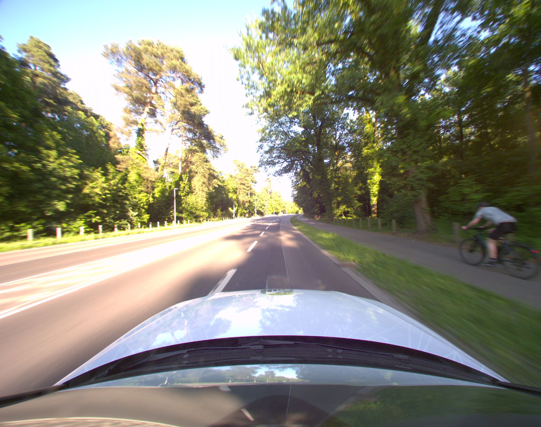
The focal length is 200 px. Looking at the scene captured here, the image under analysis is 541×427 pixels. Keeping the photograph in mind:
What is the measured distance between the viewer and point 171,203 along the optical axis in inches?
1269

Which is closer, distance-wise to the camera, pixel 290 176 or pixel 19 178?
pixel 19 178

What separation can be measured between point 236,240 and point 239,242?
4.00ft

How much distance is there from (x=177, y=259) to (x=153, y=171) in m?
17.2

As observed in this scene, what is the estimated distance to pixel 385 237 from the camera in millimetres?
10656

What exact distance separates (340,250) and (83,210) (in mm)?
24204

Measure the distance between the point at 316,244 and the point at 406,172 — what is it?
570 centimetres

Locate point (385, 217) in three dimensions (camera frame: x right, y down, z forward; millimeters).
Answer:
(9339, 442, 16975)

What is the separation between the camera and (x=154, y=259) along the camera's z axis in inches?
270

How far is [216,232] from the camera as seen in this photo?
16887mm

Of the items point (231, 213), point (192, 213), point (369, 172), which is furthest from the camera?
point (231, 213)

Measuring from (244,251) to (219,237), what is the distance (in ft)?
18.5

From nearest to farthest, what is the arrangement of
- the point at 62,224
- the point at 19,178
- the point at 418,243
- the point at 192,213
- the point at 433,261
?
the point at 433,261 < the point at 418,243 < the point at 19,178 < the point at 62,224 < the point at 192,213

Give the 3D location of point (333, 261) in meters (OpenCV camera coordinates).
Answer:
(1.81, 1.51, 6.23)

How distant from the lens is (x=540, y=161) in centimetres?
1341

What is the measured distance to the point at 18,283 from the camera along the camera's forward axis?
4530 mm

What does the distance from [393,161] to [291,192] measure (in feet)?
219

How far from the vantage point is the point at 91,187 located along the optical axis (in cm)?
1720

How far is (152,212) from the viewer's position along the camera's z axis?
2755 cm

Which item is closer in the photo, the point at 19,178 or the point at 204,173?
the point at 19,178

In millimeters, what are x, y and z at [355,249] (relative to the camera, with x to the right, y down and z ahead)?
(3006, 1365, 7466)

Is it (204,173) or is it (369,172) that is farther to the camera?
(204,173)

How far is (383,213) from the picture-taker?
16.8 meters
